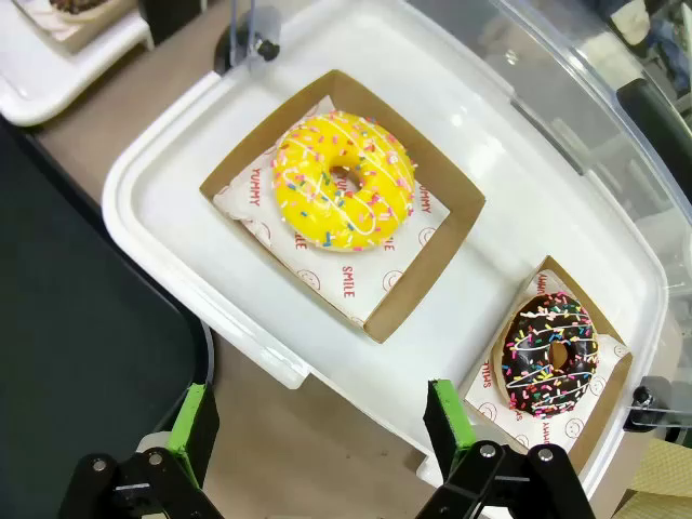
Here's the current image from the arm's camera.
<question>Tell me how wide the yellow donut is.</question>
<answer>roughly 3.5 inches</answer>
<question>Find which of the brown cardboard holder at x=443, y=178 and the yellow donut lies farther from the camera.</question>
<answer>the brown cardboard holder</answer>
